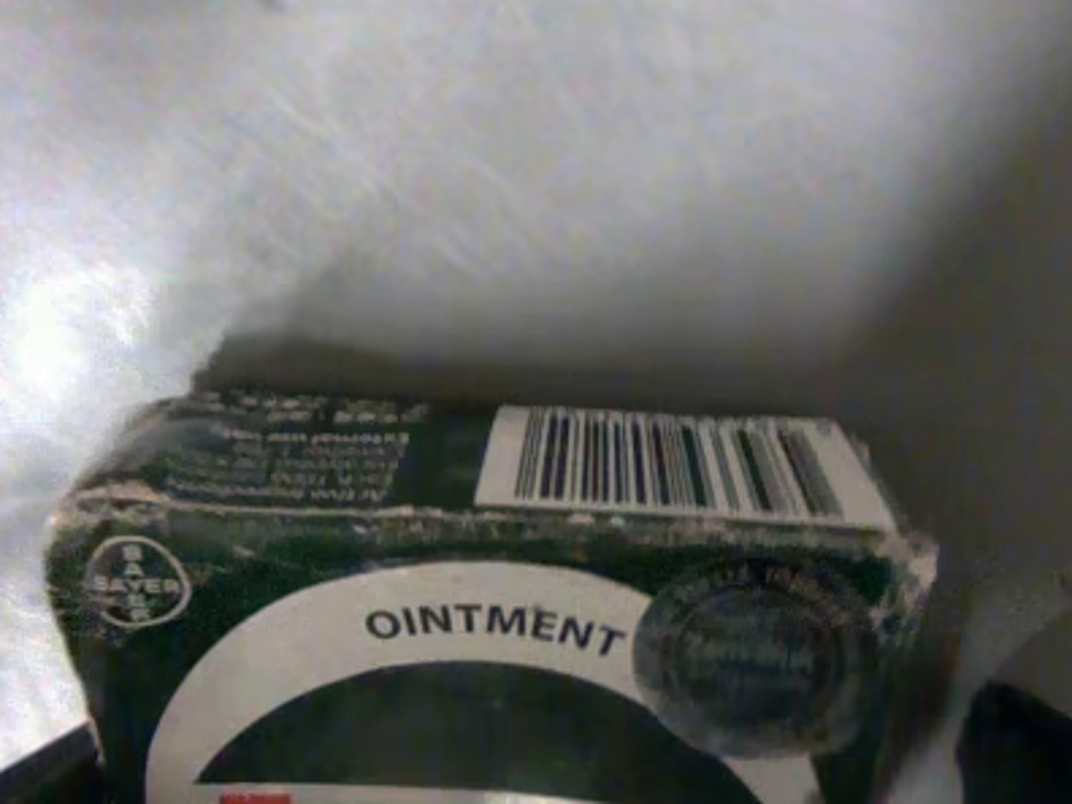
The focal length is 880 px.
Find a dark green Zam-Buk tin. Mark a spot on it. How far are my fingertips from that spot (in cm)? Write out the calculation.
Where the fingertips would meet: pixel (566, 737), depth ~ 9.5 cm
Dark green Zam-Buk tin: pixel (491, 645), depth ~ 6.3 cm
Forward = object depth - fingertip depth = 6.3 - 9.5 = -3.2 cm
Right of the fingertips ~ -0.5 cm
Down from the fingertips ~ -1.8 cm
Distance = sqrt(forward**2 + right**2 + down**2) = sqrt((-3.2)**2 + (-0.5)**2 + (-1.8)**2) = 3.7 cm
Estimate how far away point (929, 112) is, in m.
0.068
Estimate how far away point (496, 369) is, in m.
0.078
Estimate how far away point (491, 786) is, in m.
0.067
